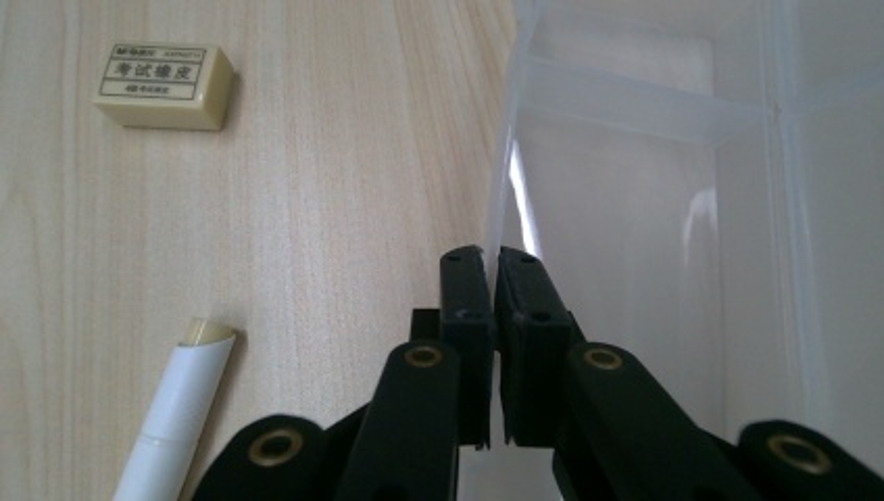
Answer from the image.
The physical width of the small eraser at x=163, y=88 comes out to 2.4 centimeters.
